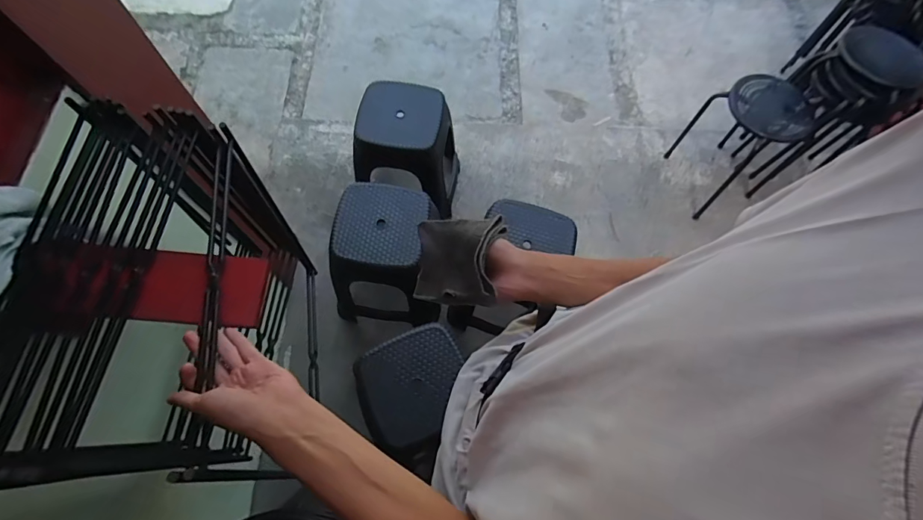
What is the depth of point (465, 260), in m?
0.549
